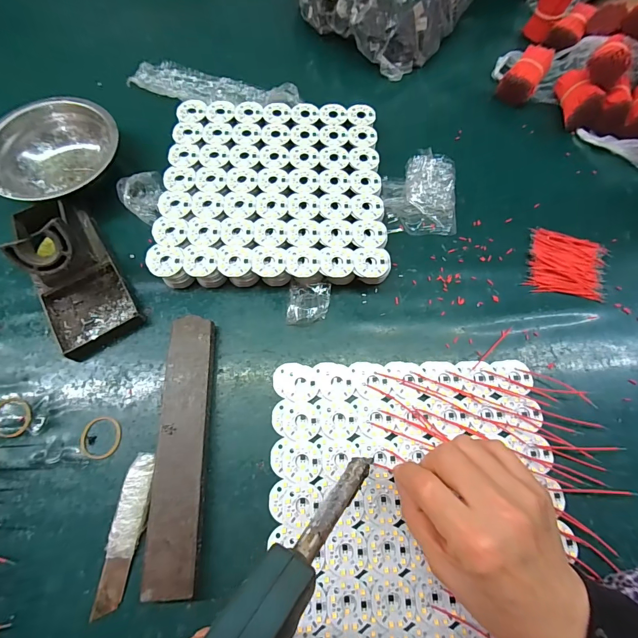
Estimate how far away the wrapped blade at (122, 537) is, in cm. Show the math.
Edges: (148, 452), (100, 618)
Real size ≈ 12.4 cm
Size in the image = √((148 - 100)² + (618 - 452)²) = 173 px
Focal length ≈ 360 px
Distance from the camera = focal length × real size / size in the image = 360 × 12.4 / 173 = 25.8 cm
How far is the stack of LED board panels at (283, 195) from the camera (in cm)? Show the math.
Edges: (146, 252), (389, 253)
Real size ≈ 24.9 cm
Size in the image = √((389 - 146)² + (253 - 252)²) = 243 px
Distance from the camera = focal length × real size / size in the image = 360 × 24.9 / 243 = 36.9 cm
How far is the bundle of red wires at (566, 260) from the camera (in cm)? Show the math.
Edges: (529, 254), (604, 266)
Real size ≈ 7.5 cm
Size in the image = √((604 - 529)² + (266 - 254)²) = 76 px
Distance from the camera = focal length × real size / size in the image = 360 × 7.5 / 76 = 35.5 cm
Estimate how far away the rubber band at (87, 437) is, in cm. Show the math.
Edges: (100, 416), (100, 460)
Real size ≈ 3.5 cm
Size in the image = 460 - 416 = 44 px
Distance from the camera = focal length × real size / size in the image = 360 × 3.5 / 44 = 28.6 cm
